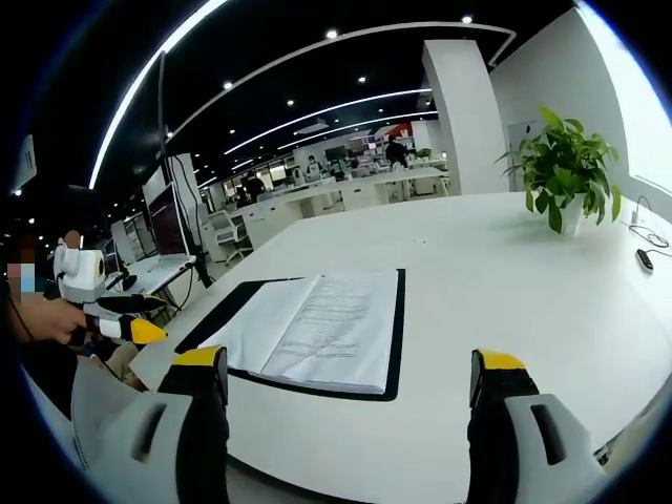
**Question:** What is the distance between the point at 368,118 and the point at 340,223, measured point to point in m?
**Answer:** 5.95 m

**Question:** Compare the point at 285,287 with the point at 243,223: which one is closer to the camera?
**Answer:** The point at 285,287

**Question:** So which is further, the point at 432,140 or the point at 469,137?
**Answer:** The point at 432,140

**Question:** I want the one farther from the camera, the point at 368,118 or the point at 340,223.
**Answer:** The point at 368,118

**Question:** depth of the point at 212,373
Give it in m.
**Answer:** 0.07 m

